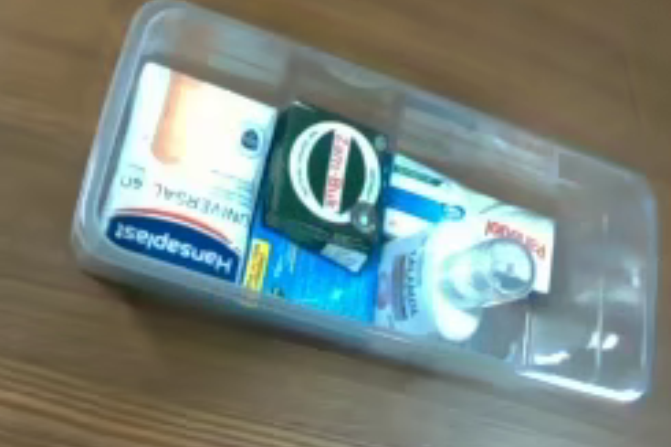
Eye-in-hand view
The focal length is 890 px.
1. For a 0.039 m opening, is the small dark green Zam-Buk box narrow enough?
no
2. How far away from the viewer does the small dark green Zam-Buk box sit?
The estimated depth of the small dark green Zam-Buk box from the camera is 0.481 m.
